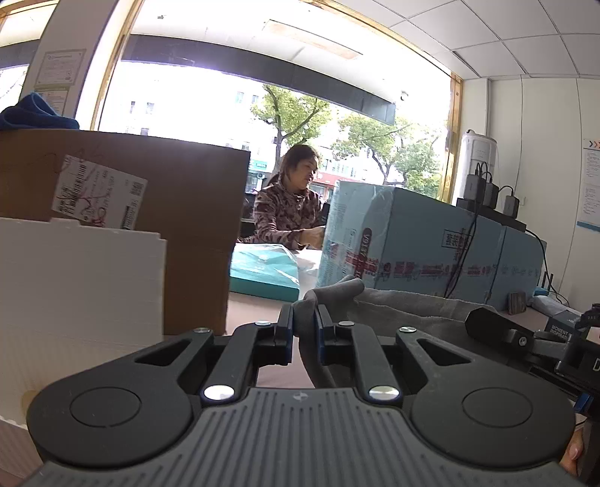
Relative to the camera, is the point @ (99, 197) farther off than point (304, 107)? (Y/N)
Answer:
N
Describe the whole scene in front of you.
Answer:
I'm looking across a pinkish table with a grey cloth just past my gripper, a brown box and a white panel on the left, and big light-blue boxes on the right. Behind them, a dark-haired person in a patterned top is looking down in front of a large window. Trees and buildings are visible outside, and there are white walls and black cables on the right.
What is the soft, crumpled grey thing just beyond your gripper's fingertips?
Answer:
It looks like a piece of grey cloth.
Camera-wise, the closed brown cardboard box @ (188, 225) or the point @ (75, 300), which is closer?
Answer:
The point @ (75, 300)
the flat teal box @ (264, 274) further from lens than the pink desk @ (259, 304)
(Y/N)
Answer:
Y
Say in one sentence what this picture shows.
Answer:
My black gripper is in front of a grey cloth on a table, with boxes around it and a person near a large window behind.
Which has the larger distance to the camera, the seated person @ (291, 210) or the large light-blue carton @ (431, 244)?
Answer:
The seated person
